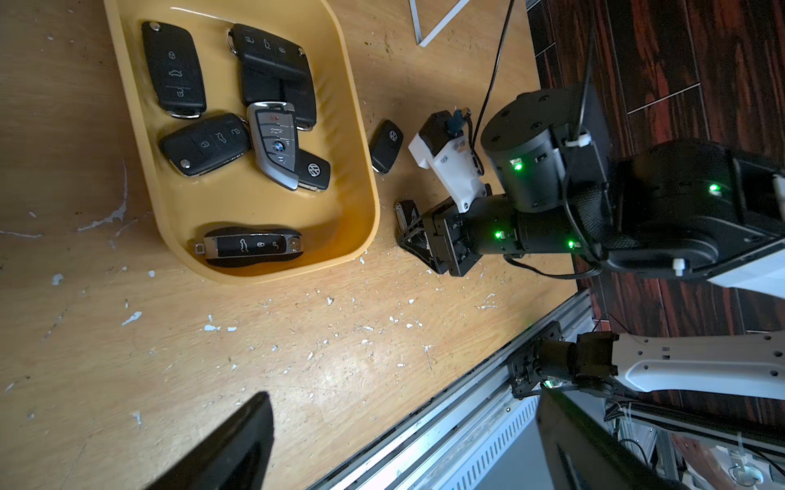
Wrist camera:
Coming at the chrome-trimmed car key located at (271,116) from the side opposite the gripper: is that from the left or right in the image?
left
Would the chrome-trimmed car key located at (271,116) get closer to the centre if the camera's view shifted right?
no
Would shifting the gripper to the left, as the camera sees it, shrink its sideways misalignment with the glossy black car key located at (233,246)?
yes
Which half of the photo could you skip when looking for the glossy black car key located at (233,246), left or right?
right
